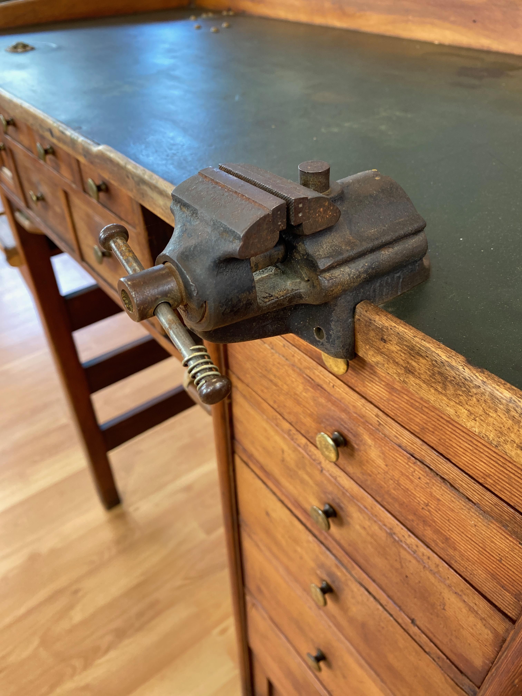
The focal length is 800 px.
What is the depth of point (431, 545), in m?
0.680
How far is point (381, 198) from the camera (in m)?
0.611
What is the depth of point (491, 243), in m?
0.677
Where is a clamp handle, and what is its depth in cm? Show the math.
Position in the image: (170, 323)
Edge pixels: (105, 227), (221, 399)
Apparent size = sqrt((221 - 105)^2 + (399 - 227)^2) = 207 px
Physical size: about 14.0 cm
Distance from the camera = focal length * physical size / apparent size = 800 * 14.0 / 207 = 54.1 cm
